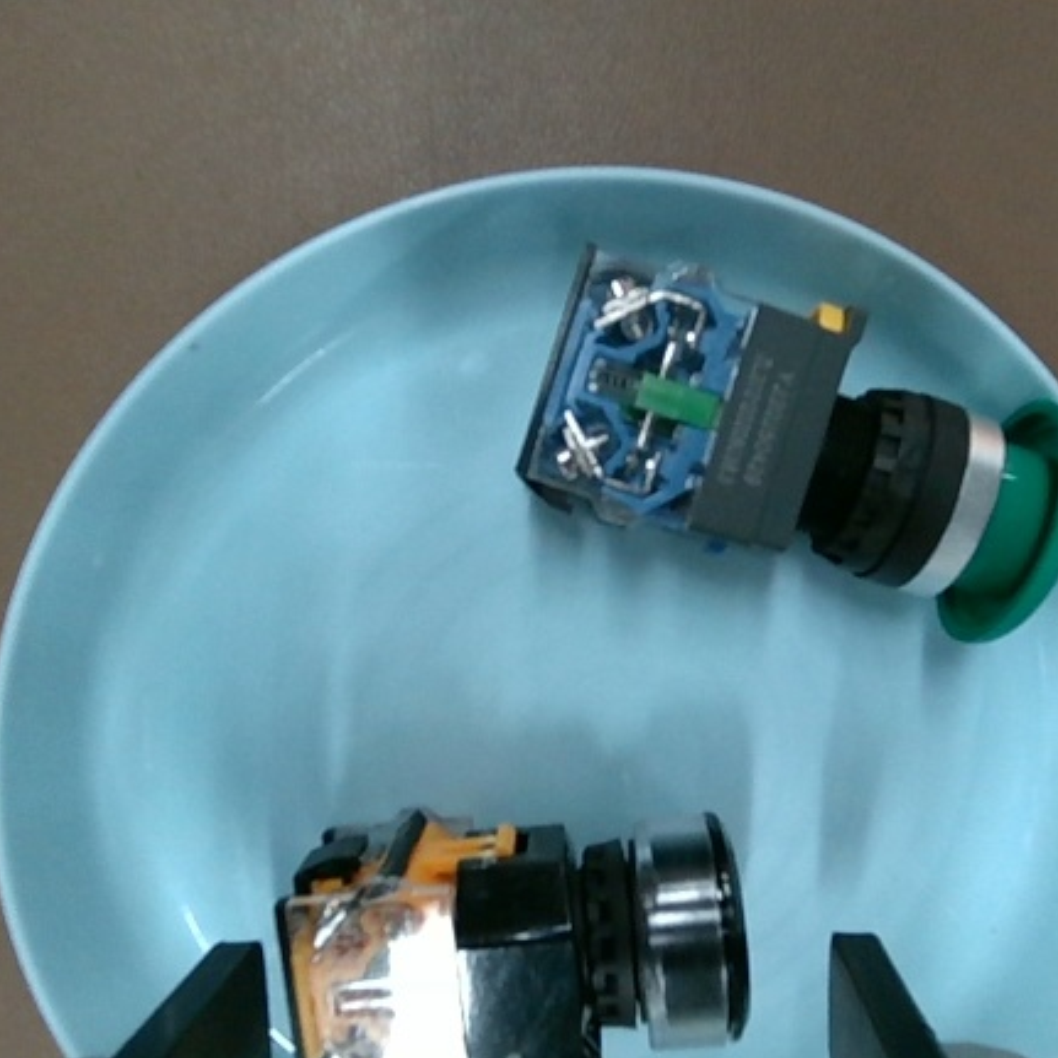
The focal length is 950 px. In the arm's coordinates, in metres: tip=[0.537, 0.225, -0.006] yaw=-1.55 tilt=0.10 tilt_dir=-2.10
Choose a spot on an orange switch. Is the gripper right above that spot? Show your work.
Orange switch: at (497, 963)
Going straight down, the gripper lands at: (554, 957)
Error right in the image ≈ -0.009 m
Error up in the image ≈ 0.016 m
Image right, in the arm's axes = (cos(yaw), sin(yaw)) = (cos(-1.55), sin(-1.55)) = (0.021, -1.000)
Image up, in the arm's axes = (-sin(yaw), cos(yaw)) = (1.000, 0.021)
Move = error right * image right + error up * image up = -0.009 * (0.021, -1.000) + 0.016 * (1.000, 0.021) = (0.016, 0.009) m
Target = tip + move = (0.537, 0.225) + (0.016, 0.009) = (0.553, 0.234) m
Length of the move = sqrt(0.016^2 + 0.009^2) = 0.018 m
Lined up (within 0.02 m)? 0.018 < 0.02, so yes
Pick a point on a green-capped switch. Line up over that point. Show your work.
Green-capped switch: at (767, 450)
Going straight down, the gripper lands at: (554, 957)
Error right in the image ≈ 0.031 m
Error up in the image ≈ 0.086 m
Image right, in the arm's axes = (cos(yaw), sin(yaw)) = (cos(-1.55), sin(-1.55)) = (0.021, -1.000)
Image up, in the arm's axes = (-sin(yaw), cos(yaw)) = (1.000, 0.021)
Move = error right * image right + error up * image up = 0.031 * (0.021, -1.000) + 0.086 * (1.000, 0.021) = (0.087, -0.029) m
Target = tip + move = (0.537, 0.225) + (0.087, -0.029) = (0.624, 0.196) m
Length of the move = sqrt(0.087^2 + (-0.029)^2) = 0.092 m
Lined up already (within 0.02 m)? 0.092 >= 0.02, so no
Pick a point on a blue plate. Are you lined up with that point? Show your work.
Blue plate: at (192, 614)
Going straight down, the gripper lands at: (554, 957)
Error right in the image ≈ -0.056 m
Error up in the image ≈ 0.062 m
Image right, in the arm's axes = (cos(yaw), sin(yaw)) = (cos(-1.55), sin(-1.55)) = (0.021, -1.000)
Image up, in the arm's axes = (-sin(yaw), cos(yaw)) = (1.000, 0.021)
Move = error right * image right + error up * image up = -0.056 * (0.021, -1.000) + 0.062 * (1.000, 0.021) = (0.061, 0.057) m
Target = tip + move = (0.537, 0.225) + (0.061, 0.057) = (0.598, 0.282) m
Length of the move = sqrt(0.061^2 + 0.057^2) = 0.083 m
Lined up (within 0.02 m)? 0.083 >= 0.02, so no
